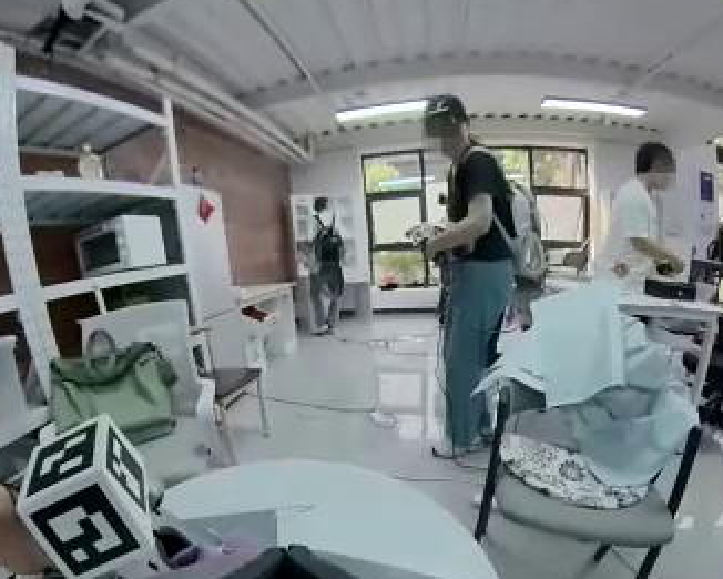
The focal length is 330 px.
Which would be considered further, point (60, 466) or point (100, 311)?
point (100, 311)

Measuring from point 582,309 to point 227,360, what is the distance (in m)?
2.059

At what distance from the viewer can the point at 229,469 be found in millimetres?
451

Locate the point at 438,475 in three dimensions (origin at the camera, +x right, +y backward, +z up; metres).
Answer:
(0.382, -1.382, -0.825)

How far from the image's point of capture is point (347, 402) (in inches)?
87.18

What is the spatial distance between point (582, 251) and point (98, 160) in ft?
17.853

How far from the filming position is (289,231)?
5128mm

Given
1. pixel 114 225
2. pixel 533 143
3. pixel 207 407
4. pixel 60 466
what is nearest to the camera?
pixel 60 466

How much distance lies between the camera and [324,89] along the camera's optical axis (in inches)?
133.77

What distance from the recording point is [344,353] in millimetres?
3329

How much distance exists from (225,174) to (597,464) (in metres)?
3.786

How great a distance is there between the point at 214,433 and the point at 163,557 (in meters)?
0.851

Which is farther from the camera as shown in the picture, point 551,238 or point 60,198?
point 551,238

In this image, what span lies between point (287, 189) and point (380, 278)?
2.038 m

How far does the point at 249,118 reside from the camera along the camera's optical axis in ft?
10.707

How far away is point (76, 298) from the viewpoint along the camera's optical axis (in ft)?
5.055

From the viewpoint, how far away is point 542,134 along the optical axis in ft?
15.622

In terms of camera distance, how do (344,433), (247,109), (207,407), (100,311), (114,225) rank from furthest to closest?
(247,109) > (344,433) > (114,225) > (100,311) > (207,407)

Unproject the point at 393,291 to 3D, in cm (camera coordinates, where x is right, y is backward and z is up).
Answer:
(50.9, -544.1, -2.7)

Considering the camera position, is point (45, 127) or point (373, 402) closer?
point (45, 127)

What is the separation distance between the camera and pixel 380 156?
5397 millimetres

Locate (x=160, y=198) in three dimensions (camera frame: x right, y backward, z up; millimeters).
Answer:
(-1036, -1631, 540)

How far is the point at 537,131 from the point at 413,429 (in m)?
4.799
